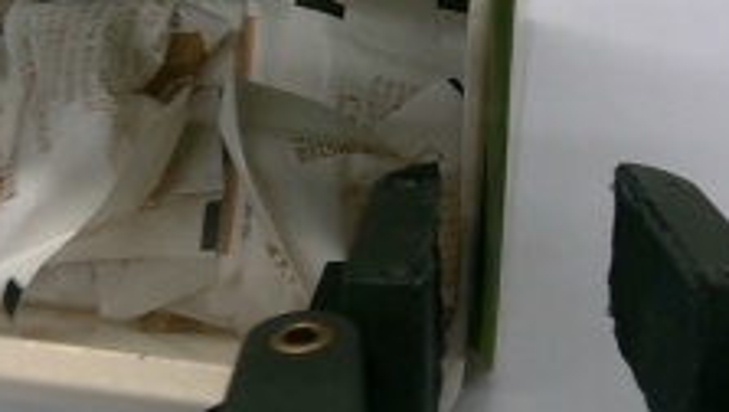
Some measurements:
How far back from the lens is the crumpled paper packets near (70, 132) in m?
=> about 0.118 meters
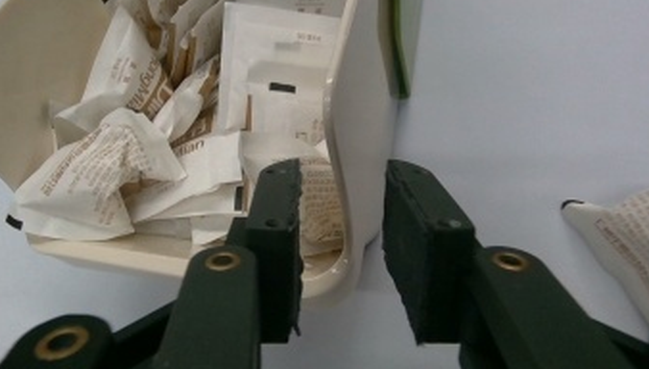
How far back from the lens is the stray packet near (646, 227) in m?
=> about 0.141 meters
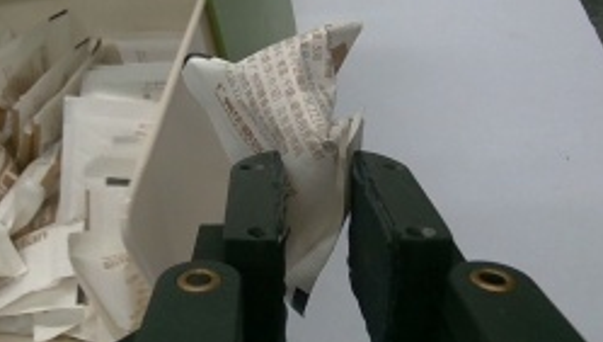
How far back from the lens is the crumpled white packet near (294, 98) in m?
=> about 0.093 meters
